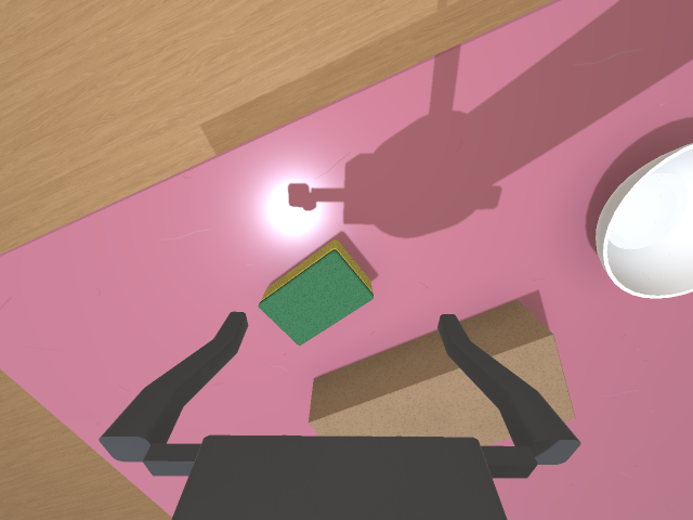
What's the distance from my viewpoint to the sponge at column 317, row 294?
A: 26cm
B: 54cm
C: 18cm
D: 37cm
A
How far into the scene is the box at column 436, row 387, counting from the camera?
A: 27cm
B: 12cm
A
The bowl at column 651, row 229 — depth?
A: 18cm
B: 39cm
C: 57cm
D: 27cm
D
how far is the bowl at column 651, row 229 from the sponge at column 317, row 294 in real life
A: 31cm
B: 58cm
A
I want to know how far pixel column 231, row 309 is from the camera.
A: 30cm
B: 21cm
A
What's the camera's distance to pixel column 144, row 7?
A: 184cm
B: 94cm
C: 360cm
B
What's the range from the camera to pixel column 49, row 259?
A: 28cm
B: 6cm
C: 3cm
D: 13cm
A
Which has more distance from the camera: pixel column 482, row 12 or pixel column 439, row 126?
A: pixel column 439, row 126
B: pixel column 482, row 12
B
